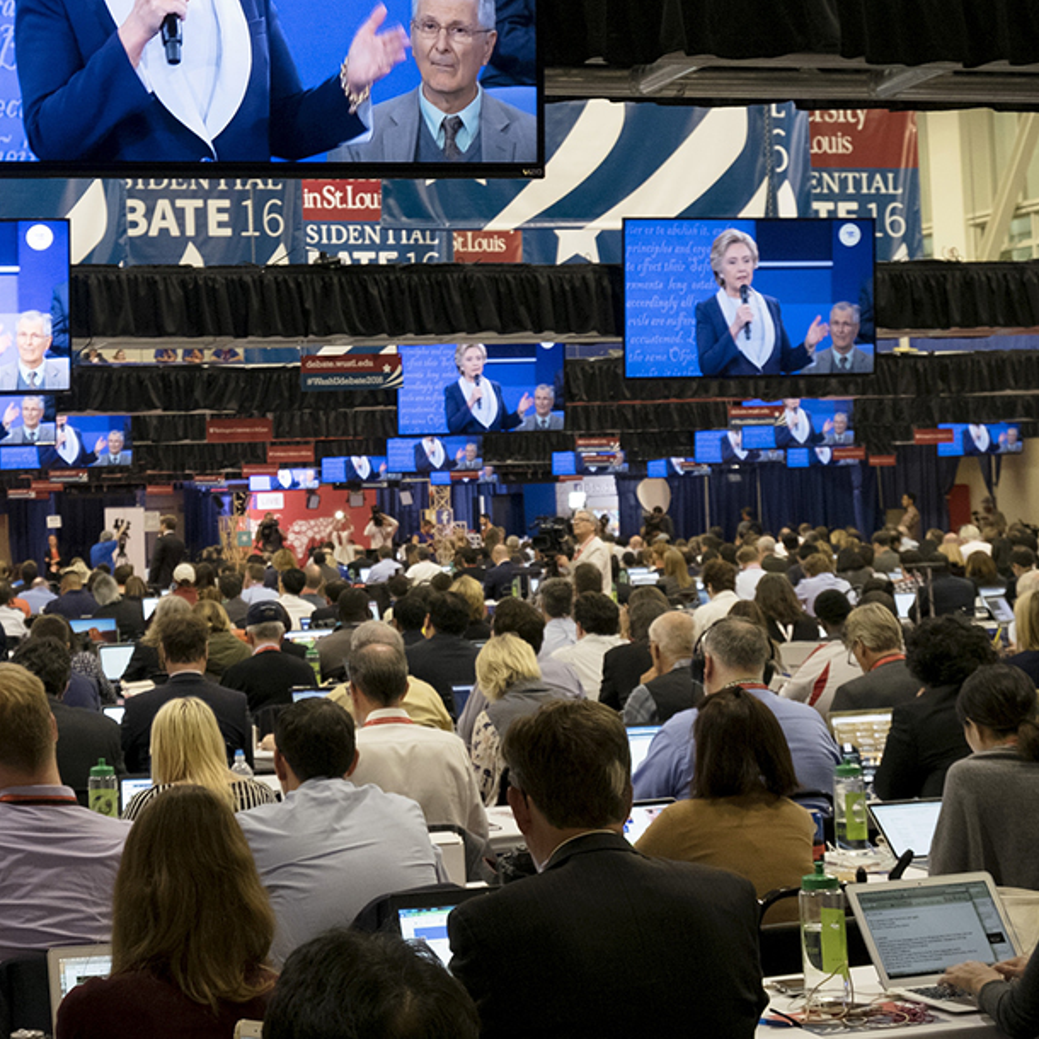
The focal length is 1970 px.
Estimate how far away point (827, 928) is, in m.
4.60
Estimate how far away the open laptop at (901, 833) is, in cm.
588.3
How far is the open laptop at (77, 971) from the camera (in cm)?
417.2
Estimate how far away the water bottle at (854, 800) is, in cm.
631.6
